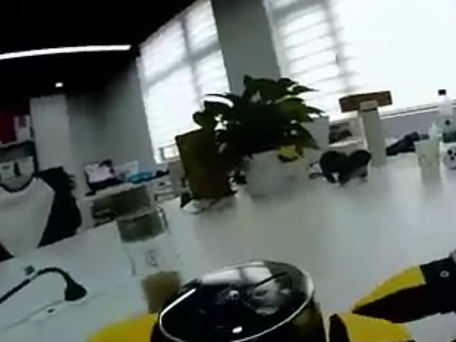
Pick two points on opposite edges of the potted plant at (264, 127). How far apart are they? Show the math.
Real size ≈ 29.1 cm
Edge pixels: (224, 158), (303, 98)
Size in the image = √((303 − 224)² + (158 − 98)²) = 99 px
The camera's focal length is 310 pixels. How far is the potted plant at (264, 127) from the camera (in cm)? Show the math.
Depth = focal length × real size ÷ size in the image = 310 × 29.1 ÷ 99 = 91.1 cm
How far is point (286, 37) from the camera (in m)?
2.523
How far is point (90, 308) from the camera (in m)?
0.360
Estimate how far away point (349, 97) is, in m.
1.674
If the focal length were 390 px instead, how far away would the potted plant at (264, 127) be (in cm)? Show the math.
Depth = focal length × real size ÷ size in the image = 390 × 29.1 ÷ 99 = 114.6 cm
